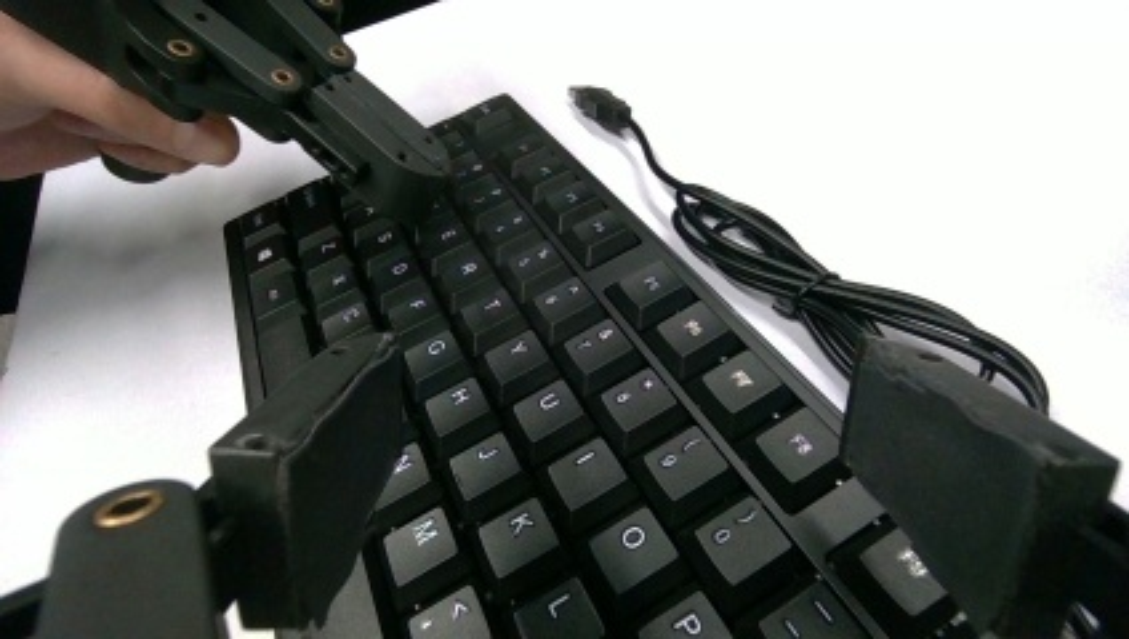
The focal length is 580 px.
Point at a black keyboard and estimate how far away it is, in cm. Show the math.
Location: (624, 499)
Opposite edges: (367, 569), (757, 334)
Span in pixels = sqrt((757 - 367)^2 + (569 - 334)^2) = 455 px
Real span ≈ 10.5 cm
Distance from the camera = focal length * real span / span in pixels = 580 * 10.5 / 455 = 13.4 cm
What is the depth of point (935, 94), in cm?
22.7
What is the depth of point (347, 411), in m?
0.074
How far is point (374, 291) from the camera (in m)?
0.183
